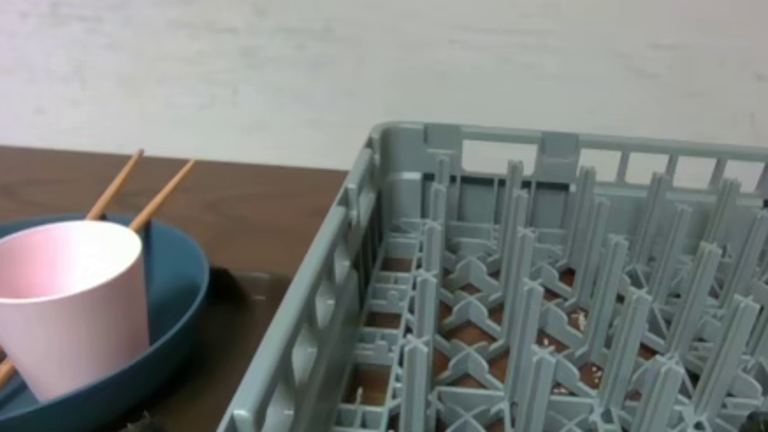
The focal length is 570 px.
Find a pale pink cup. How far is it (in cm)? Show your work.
Position in the image: (51, 280)
Endpoints: (34, 228), (107, 374)
Span in pixels = sqrt((107 - 34)^2 + (374 - 228)^2) = 163 px
Actual span: about 8.8 cm
Depth = focal length * actual span / span in pixels = 570 * 8.8 / 163 = 30.8 cm
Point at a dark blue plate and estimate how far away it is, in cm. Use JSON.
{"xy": [23, 425], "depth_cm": 24.9}
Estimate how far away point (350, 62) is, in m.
0.562
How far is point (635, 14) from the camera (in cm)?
52.7
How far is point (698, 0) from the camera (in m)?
0.518
